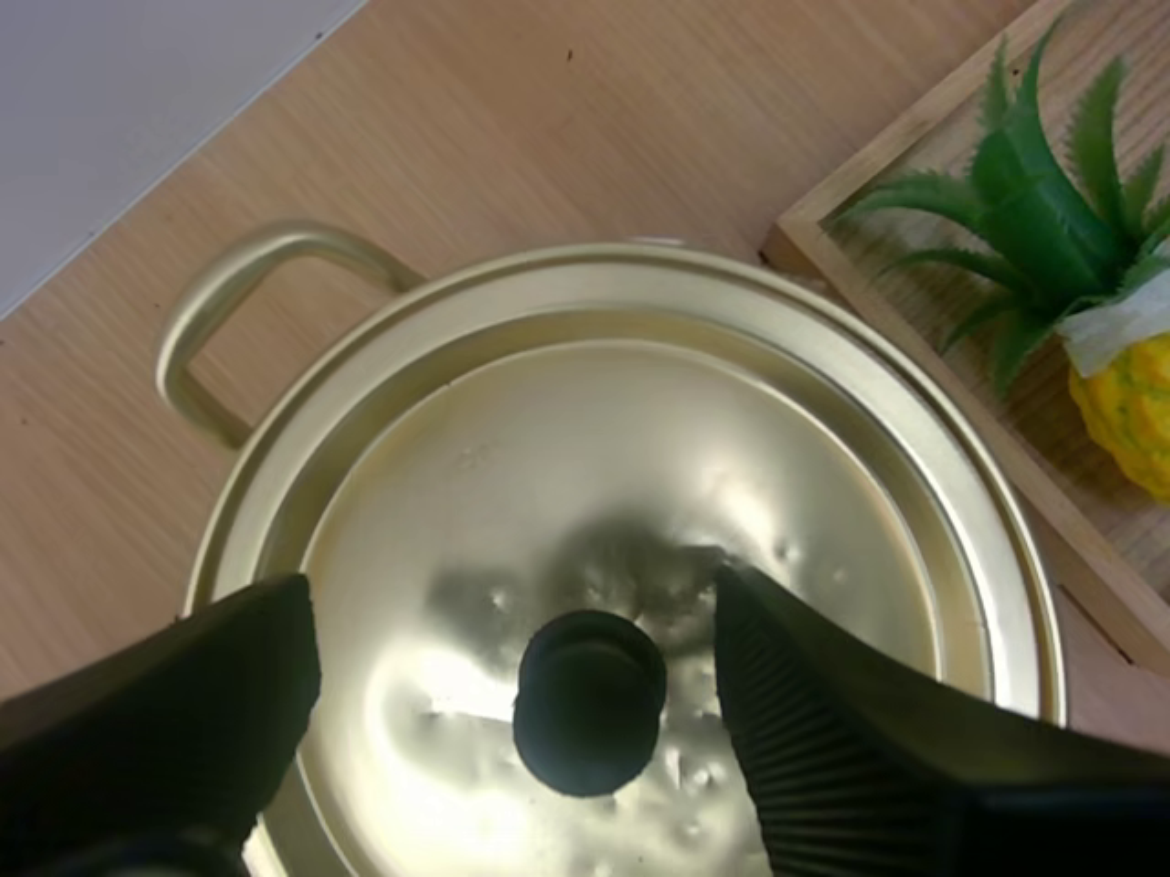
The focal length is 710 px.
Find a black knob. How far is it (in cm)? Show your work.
Position in the image: (589, 700)
Edges: (576, 795), (602, 610)
Span in pixels = √((602 - 576)² + (795 - 610)²) = 187 px
Real span ≈ 3.2 cm
Distance from the camera = focal length × real span / span in pixels = 710 × 3.2 / 187 = 12.1 cm
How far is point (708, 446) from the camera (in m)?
0.143
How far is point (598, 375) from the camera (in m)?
0.147
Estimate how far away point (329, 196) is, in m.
0.228
